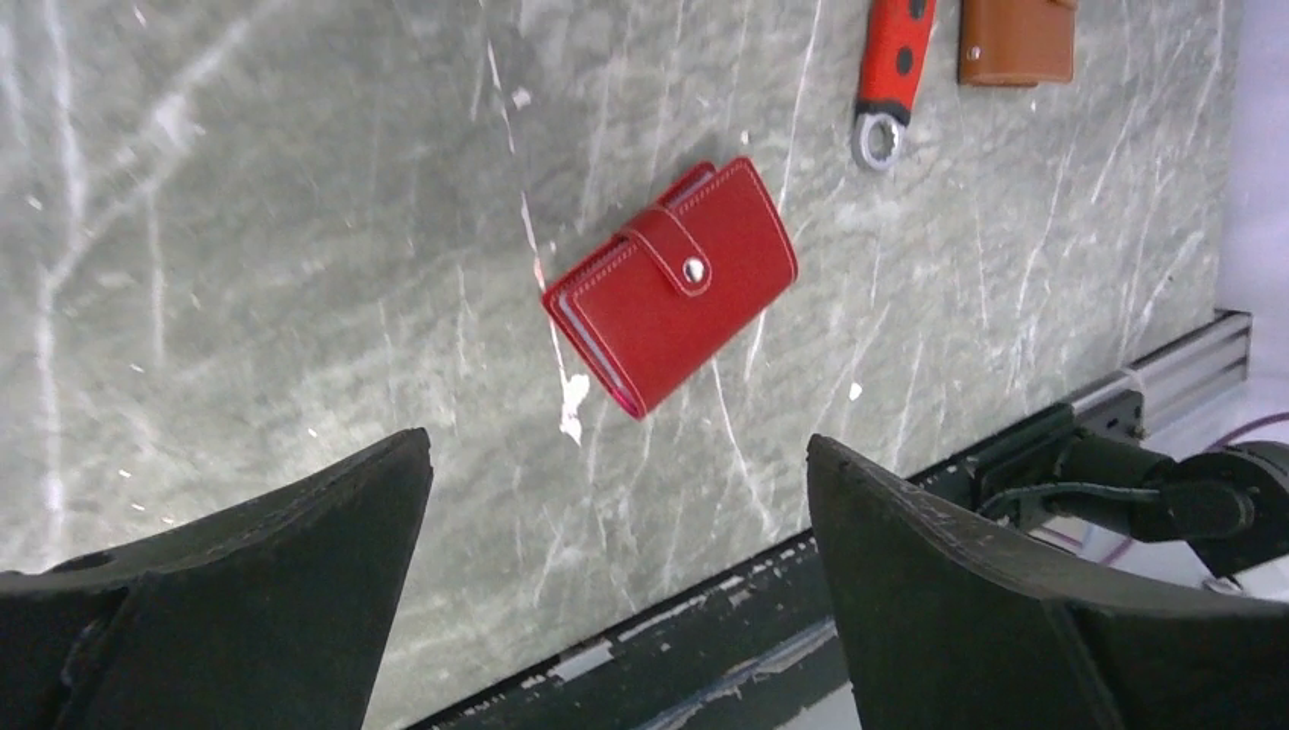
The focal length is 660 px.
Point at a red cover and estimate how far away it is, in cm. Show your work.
Location: (655, 300)
Edges: (585, 361), (772, 205)
Size in pixels = sqrt((772 - 585)^2 + (361 - 205)^2) = 244 px
Real size ≈ 11.0 cm
Distance = focal length * real size / size in pixels = 660 * 11.0 / 244 = 29.8 cm
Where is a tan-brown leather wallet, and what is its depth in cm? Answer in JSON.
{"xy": [1017, 31], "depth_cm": 36.0}
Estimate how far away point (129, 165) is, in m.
0.212
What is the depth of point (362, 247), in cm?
24.9
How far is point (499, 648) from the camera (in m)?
0.311
